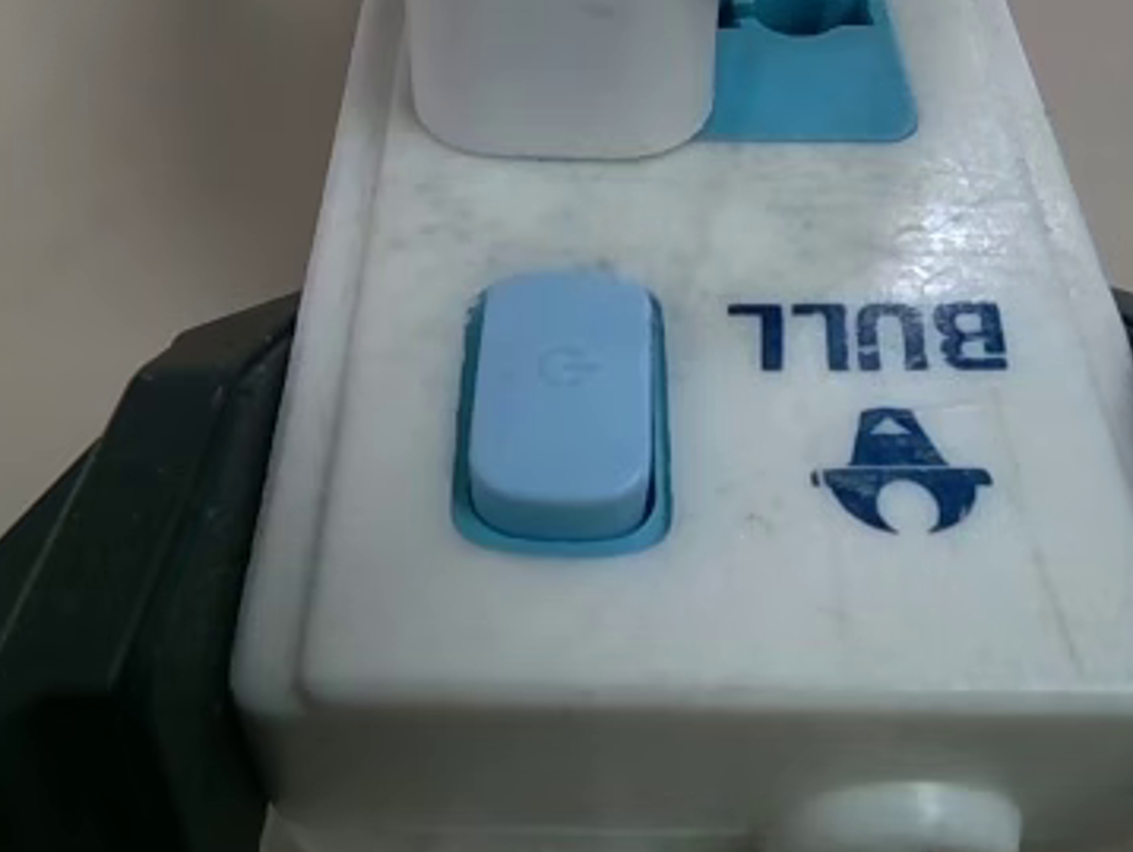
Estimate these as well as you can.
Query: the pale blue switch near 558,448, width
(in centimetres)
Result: Just about 1.1 centimetres.
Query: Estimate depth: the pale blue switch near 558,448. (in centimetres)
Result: Somewhere near 7.5 centimetres.
